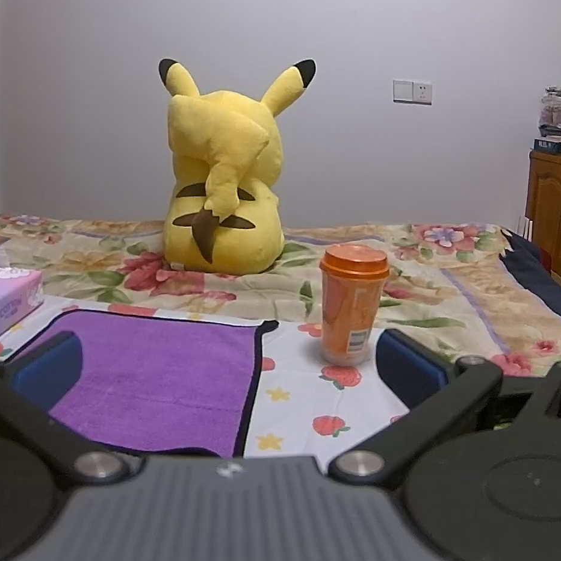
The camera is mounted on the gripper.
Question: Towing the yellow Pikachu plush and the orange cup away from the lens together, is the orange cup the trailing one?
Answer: Yes

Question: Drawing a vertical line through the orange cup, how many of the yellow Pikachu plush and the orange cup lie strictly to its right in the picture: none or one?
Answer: None

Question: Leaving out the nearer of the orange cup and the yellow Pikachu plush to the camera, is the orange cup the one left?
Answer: No

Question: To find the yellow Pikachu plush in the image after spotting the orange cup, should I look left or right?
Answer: Left

